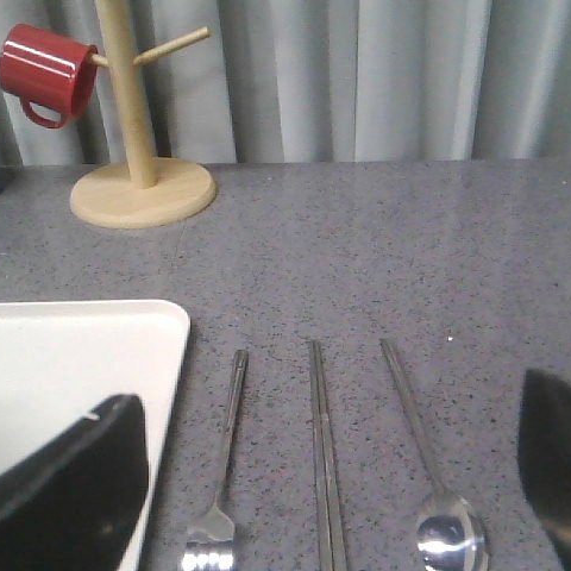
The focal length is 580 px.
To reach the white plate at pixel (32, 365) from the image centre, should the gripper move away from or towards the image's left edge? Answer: towards
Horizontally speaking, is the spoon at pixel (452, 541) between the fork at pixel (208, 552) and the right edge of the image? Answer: yes
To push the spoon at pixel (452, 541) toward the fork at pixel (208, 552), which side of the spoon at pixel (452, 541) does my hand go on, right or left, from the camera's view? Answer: right
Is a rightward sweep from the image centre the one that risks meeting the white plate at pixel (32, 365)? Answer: no
